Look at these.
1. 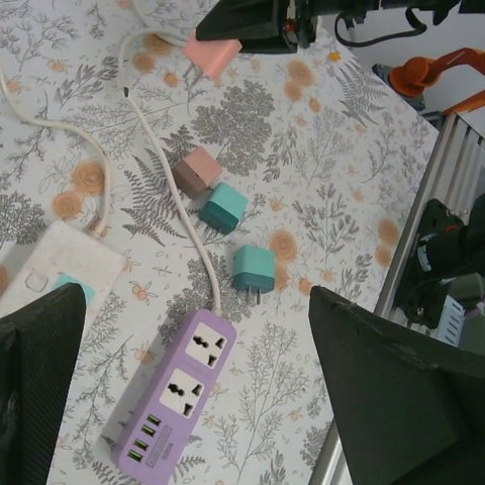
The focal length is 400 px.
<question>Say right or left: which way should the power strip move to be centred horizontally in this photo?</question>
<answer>right</answer>
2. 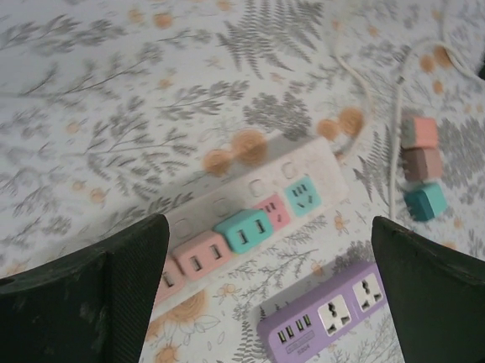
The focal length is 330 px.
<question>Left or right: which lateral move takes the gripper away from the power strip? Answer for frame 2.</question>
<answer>left</answer>
